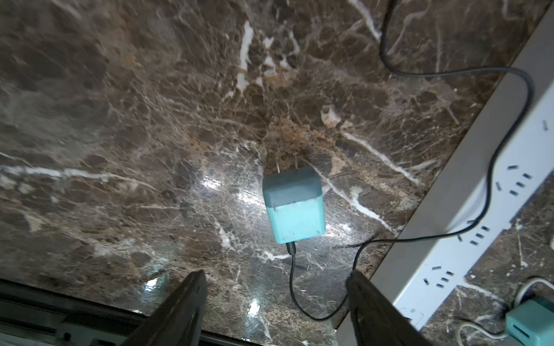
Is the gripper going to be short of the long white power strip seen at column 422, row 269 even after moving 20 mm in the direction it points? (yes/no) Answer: yes
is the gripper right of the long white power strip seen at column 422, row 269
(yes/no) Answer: no
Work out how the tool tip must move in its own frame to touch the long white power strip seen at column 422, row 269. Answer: 115 mm to the right, then 43 mm down, then 40 mm forward
